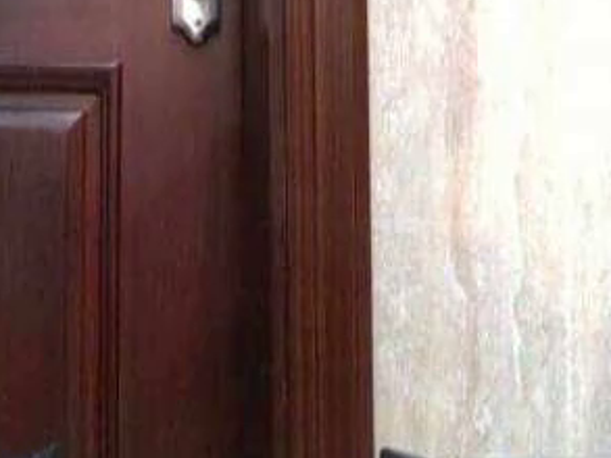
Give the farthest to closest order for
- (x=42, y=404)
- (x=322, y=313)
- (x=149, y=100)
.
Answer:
1. (x=149, y=100)
2. (x=42, y=404)
3. (x=322, y=313)

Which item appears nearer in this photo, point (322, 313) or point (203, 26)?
point (322, 313)

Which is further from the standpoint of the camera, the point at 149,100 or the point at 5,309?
the point at 149,100

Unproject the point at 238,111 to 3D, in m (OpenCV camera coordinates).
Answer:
(-0.062, -0.083, 0.629)

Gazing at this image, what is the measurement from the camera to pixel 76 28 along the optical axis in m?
0.594

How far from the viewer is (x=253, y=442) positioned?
572 millimetres

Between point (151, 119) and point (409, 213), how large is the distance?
237 mm

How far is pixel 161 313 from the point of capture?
0.602m

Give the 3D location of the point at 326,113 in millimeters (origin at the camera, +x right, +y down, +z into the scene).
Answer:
(15, -68, 535)

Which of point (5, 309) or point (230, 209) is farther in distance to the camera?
point (230, 209)

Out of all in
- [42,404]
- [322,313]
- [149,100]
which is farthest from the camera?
[149,100]

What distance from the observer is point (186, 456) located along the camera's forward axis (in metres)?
0.601

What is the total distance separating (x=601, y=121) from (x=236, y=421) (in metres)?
0.370

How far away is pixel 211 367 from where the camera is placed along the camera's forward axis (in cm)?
61.1

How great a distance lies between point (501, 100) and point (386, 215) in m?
0.127

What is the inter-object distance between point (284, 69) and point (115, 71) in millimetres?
166

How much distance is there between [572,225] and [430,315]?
0.459 ft

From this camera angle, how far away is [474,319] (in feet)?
1.901

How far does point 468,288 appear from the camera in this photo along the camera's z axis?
0.580 metres

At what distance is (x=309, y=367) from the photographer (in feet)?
1.715

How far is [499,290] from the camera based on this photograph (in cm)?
58.8

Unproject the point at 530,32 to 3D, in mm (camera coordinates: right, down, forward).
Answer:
(188, -126, 615)

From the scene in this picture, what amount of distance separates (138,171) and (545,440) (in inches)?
15.10
